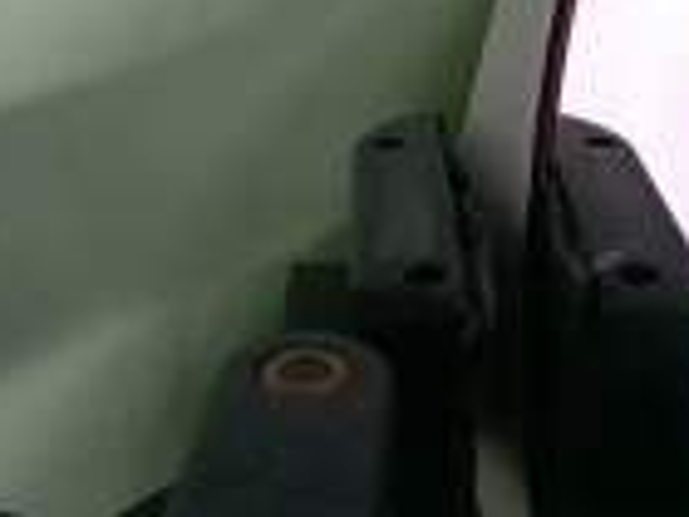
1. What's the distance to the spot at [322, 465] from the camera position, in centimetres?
6.5 cm
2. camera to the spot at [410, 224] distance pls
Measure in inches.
3.6 in
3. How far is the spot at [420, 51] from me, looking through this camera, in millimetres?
148 mm
